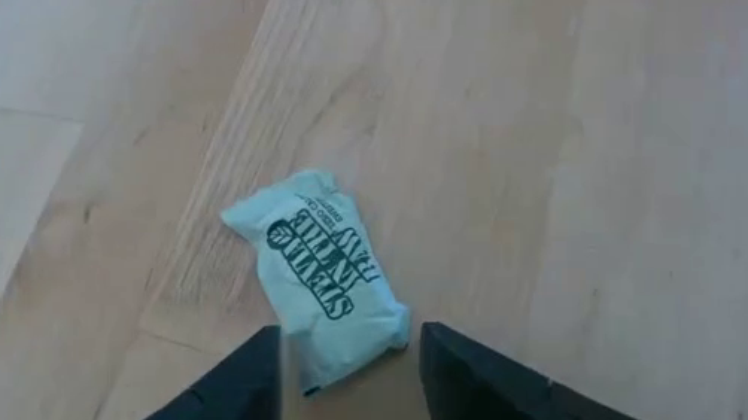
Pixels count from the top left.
- The distance from the gripper fingertips to the pale green-and-white packet located at (322, 280) is what in centimetres?
- Estimated at 1.5 centimeters.
